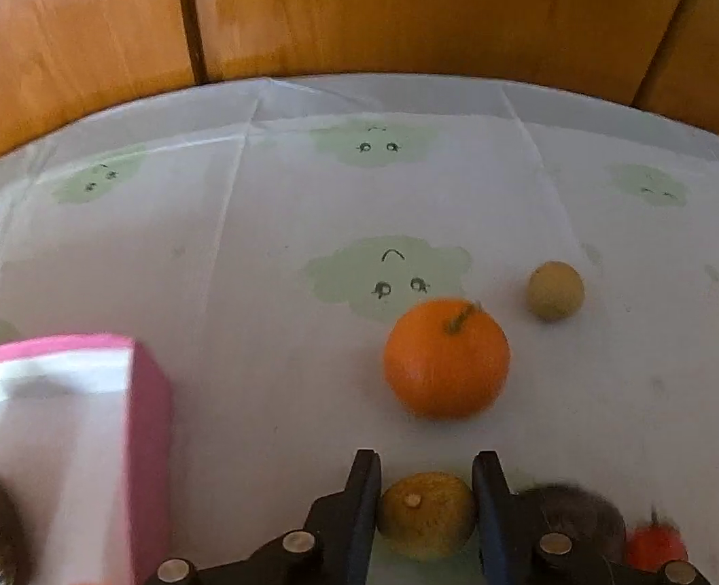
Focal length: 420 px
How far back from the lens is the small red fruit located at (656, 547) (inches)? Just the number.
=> 3.4
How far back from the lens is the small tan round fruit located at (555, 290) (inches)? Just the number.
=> 5.8
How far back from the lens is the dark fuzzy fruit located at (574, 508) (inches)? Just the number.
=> 3.8
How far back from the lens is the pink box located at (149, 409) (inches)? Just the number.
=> 4.6
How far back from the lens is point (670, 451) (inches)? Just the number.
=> 4.8
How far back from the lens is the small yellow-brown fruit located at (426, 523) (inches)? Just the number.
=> 3.5
